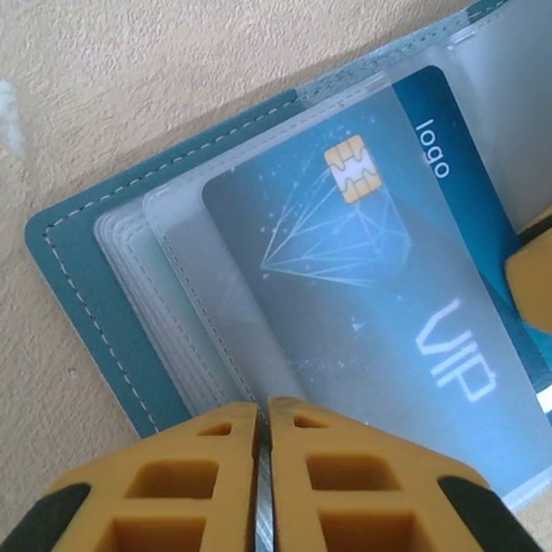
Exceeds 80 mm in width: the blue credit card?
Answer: No.
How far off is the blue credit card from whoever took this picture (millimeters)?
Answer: About 96 mm.
